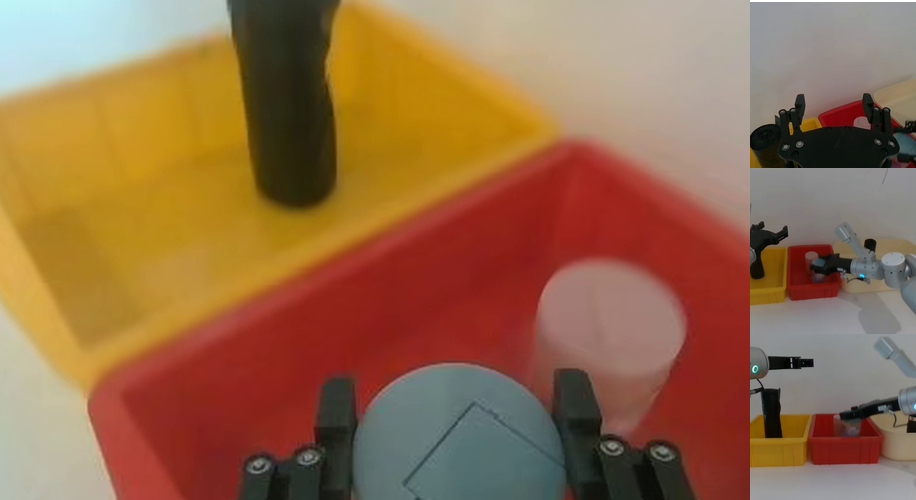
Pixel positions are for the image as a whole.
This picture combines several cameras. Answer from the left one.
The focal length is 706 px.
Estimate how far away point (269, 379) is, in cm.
27.0
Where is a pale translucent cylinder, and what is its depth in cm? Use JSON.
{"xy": [610, 329], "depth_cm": 23.5}
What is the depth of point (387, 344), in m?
0.313
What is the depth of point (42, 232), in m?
0.359
